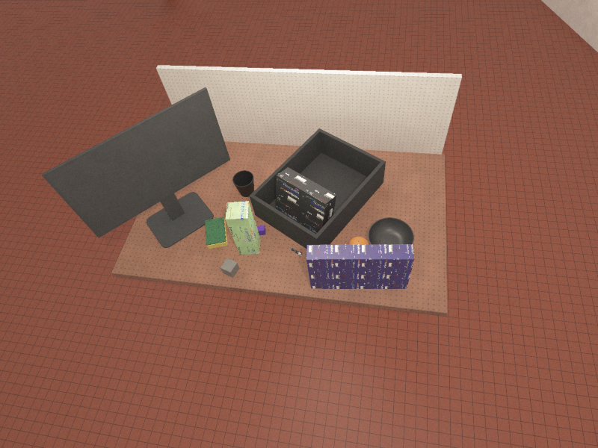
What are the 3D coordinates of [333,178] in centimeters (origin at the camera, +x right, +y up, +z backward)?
(13.4, 17.8, -167.4)

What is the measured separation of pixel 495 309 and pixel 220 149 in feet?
4.902

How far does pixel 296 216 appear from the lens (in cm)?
154.4

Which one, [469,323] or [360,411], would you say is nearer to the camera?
[360,411]

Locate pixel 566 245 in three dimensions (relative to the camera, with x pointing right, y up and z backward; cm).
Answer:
(137.7, -10.9, -222.6)

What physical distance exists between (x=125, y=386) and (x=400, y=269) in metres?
1.482

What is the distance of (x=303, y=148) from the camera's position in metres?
1.624

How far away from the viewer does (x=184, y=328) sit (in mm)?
2171

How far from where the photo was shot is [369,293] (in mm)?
1398

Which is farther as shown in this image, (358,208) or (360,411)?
(360,411)

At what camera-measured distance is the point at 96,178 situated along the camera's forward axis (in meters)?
1.285

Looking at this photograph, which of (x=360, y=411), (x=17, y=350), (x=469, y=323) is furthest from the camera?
(x=17, y=350)

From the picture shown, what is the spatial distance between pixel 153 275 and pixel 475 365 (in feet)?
4.735

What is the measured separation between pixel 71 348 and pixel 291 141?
4.926ft

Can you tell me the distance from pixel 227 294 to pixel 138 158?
42.81 inches

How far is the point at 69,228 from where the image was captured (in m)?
2.593

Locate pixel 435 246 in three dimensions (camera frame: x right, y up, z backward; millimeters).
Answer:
(464, -75, -1472)

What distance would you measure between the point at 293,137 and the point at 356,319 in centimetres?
92.7

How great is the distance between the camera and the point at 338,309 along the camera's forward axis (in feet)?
7.050

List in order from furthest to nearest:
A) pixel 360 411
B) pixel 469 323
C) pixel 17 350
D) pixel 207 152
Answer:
pixel 17 350
pixel 469 323
pixel 360 411
pixel 207 152

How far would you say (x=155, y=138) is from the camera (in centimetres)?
132.3

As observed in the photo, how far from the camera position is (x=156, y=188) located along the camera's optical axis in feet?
4.777
